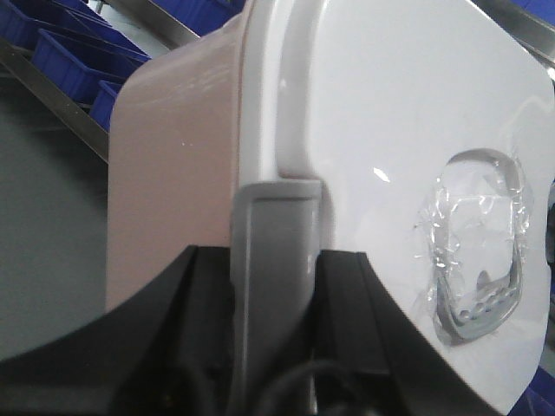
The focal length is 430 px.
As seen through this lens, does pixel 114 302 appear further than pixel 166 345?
Yes

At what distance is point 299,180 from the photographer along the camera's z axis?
4.57 inches

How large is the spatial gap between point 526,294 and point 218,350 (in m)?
0.274

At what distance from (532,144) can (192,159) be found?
211mm

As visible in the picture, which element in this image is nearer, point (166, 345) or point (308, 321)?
point (166, 345)

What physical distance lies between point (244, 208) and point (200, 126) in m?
0.046

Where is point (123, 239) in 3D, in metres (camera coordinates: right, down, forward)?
(-0.068, 0.024, 0.201)

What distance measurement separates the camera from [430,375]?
6.6 centimetres

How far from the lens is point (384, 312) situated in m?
0.087

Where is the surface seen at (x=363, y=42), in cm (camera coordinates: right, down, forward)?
(3.1, -4.8, 14.0)

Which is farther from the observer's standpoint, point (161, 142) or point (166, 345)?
point (161, 142)

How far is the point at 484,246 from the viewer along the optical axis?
22.6cm

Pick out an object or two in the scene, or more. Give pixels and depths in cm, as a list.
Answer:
- white bin (390, 113): 15.2 cm
- grey latch (273, 225): 10.4 cm

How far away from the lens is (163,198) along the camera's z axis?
157 mm

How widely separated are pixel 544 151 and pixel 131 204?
248 millimetres

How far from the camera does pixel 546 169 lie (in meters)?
0.275

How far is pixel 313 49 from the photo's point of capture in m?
0.124

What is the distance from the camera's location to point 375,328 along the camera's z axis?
0.267ft
